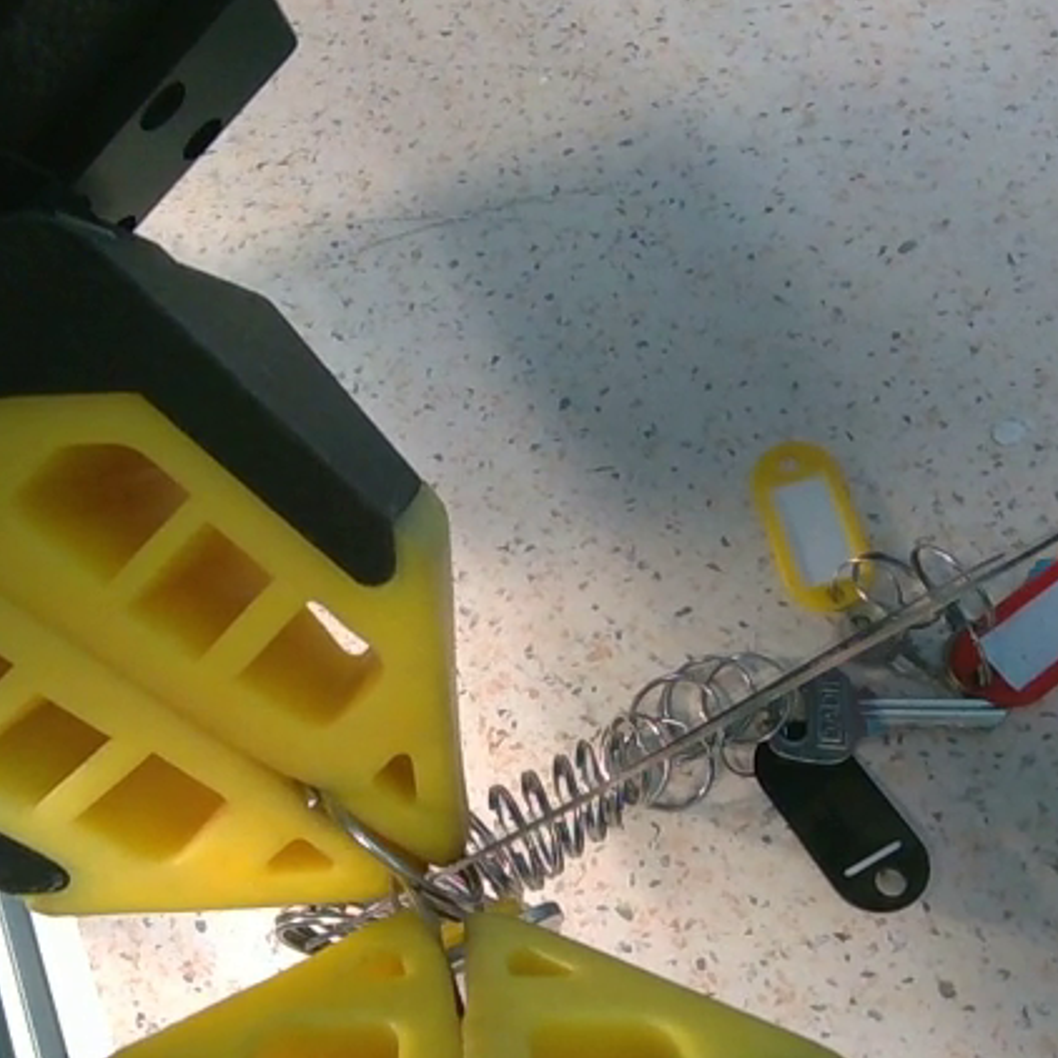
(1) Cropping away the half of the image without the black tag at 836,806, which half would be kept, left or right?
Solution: Right.
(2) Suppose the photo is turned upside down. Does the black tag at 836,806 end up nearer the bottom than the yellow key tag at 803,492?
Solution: No.
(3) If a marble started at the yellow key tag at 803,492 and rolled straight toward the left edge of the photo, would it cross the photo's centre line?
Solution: Yes.
